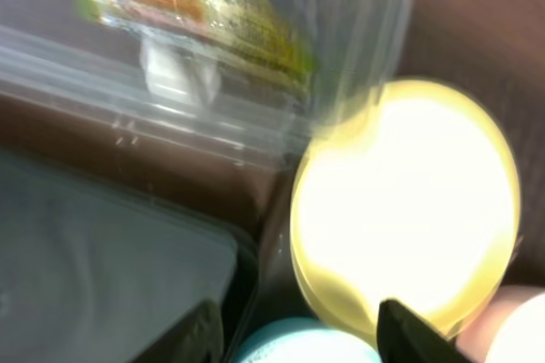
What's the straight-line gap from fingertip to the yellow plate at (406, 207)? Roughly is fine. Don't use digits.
nineteen centimetres
